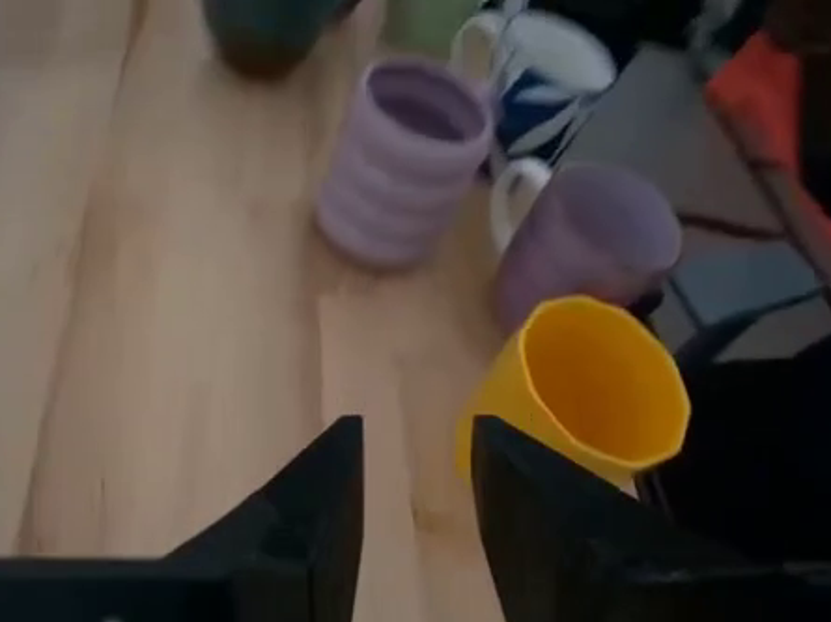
Does the faceted orange mug at (585, 391) lie left or right of the jaws?
Answer: right
After going 3.8 inches forward, am I still short of the faceted orange mug at (585, 391)? Write 1 for yes and 0 for no.
Answer: 1
